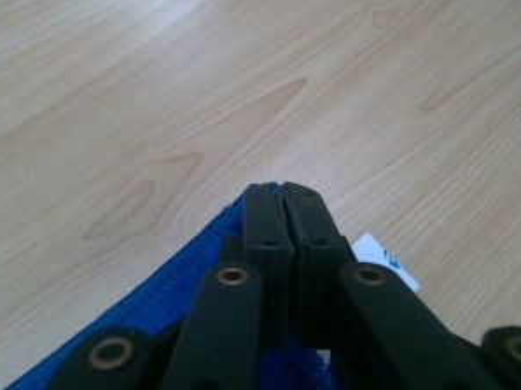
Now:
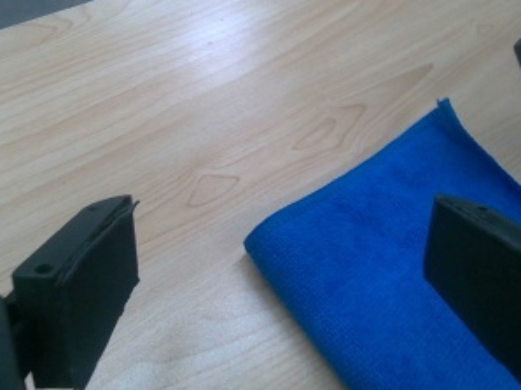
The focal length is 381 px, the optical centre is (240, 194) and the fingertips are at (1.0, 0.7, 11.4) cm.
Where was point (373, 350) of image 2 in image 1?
out of view
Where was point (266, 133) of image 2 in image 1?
[48, 216]
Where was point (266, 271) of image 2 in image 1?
out of view
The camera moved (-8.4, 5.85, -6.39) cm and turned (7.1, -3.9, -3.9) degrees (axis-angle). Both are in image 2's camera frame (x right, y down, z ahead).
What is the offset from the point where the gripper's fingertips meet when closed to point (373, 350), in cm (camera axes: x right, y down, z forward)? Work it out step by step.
Same point in image 1: out of view, so can't triangulate
Depth ≈ 15.4 cm
Right of the camera = (x - centre x) × depth / focal length = (373 - 240) × 15.4 / 381 = 5.4 cm
Down from the camera = (y - centre y) × depth / focal length = (350 - 194) × 15.4 / 381 = 6.3 cm
Offset = (right, down, depth) - fingertips = (5.4, 6.3, 15.4) - (1.0, 0.7, 11.4) = (4.4, 5.6, 4.0) cm
Between the fingers? no
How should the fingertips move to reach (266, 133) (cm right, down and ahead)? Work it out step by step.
Same point in image 1: (48, 216)
Lens distortion: small
Without the rotation = (48, 216) rotated by (-7.1, 3.9, 3.9) degrees = (75, 250)
Disparity in x = 75 - 266 = -191 px
Pixels from centre = 75 - 240 = -165 px
Depth = (focal length × move right - pixels from centre × move ahead) / disparity = (381 × (-8.4) - (-165) × (-6.39)) / (-191) = (-3200.4 - 1054.35) / (-191) = -4254.75 / (-191) = 22.3 cm
Right of the camera = (x - centre x) × depth / focal length = (266 - 240) × 22.3 / 381 = 1.5 cm
Down from the camera = (y - centre y) × depth / focal length = (133 - 194) × 22.3 / 381 = -3.6 cm
Offset = (right, down, depth) - fingertips = (1.5, -3.6, 22.3) - (1.0, 0.7, 11.4) = (0.5, -4.3, 10.9) cm
Between the fingers? no
